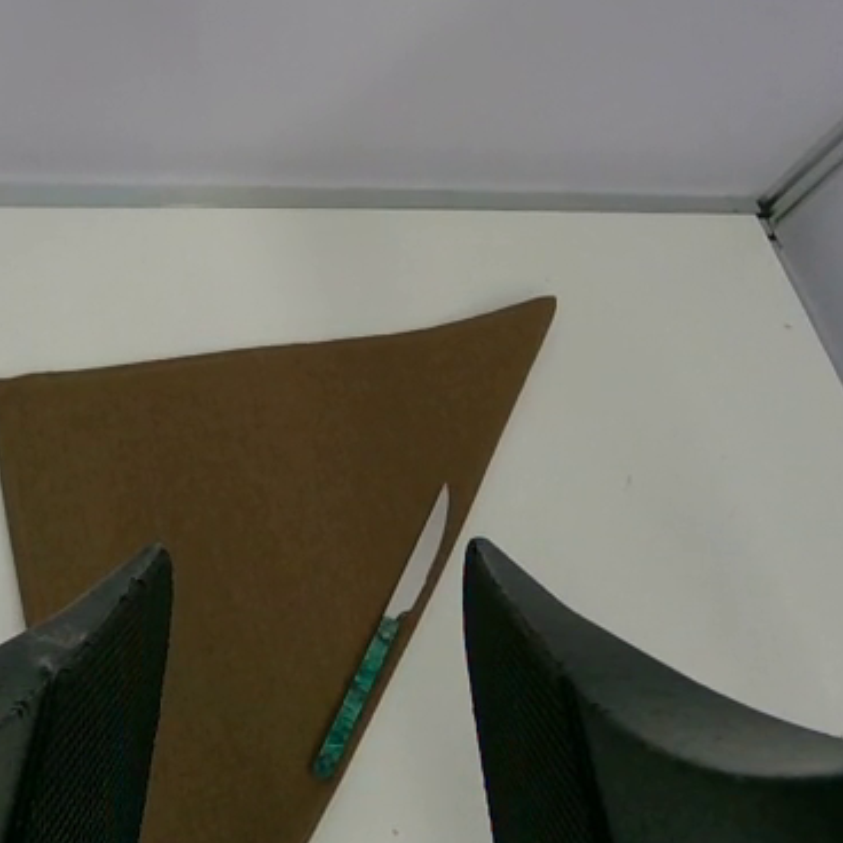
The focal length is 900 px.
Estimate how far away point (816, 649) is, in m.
0.718
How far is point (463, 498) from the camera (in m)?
0.685
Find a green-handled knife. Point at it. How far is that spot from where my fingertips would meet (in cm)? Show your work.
Where the fingertips would meet: pixel (310, 545), depth ≈ 14.9 cm
Green-handled knife: pixel (415, 571), depth ≈ 64.6 cm
Ahead = object depth - fingertip depth = 64.6 - 14.9 = 49.7 cm
Right of the fingertips ≈ 7.0 cm
Down from the fingertips ≈ 8.1 cm
Distance = √(ahead² + right² + down²) = √(49.7² + 7.0² + 8.1²) = 50.8 cm
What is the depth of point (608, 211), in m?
0.887
